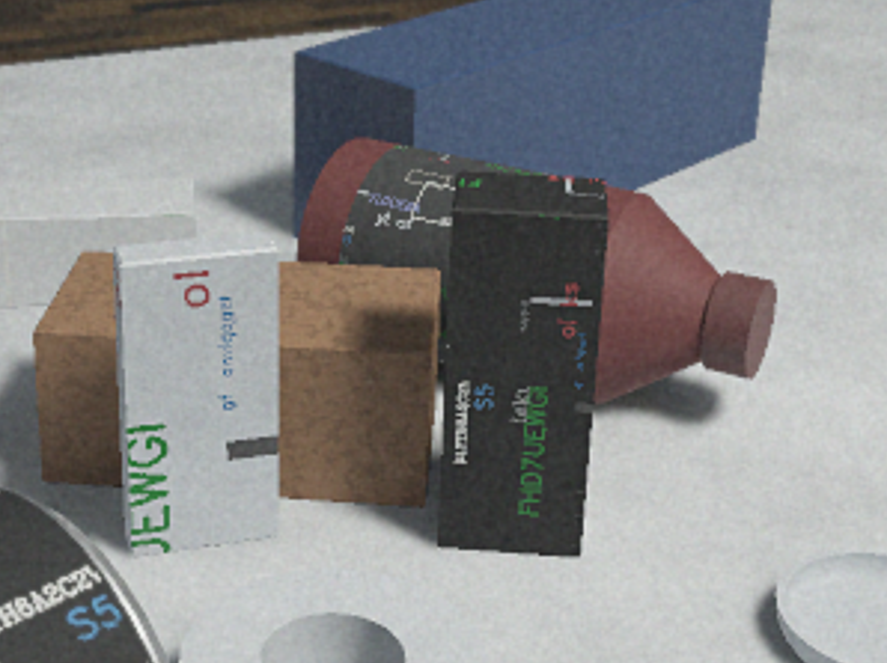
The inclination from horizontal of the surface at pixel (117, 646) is 44 deg.
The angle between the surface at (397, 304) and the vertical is 90 deg.
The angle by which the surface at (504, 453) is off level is 90 deg.
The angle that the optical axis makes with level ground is 26 deg.
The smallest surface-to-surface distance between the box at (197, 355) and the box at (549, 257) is 0.042 meters.
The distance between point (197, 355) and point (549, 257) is 0.090 meters.
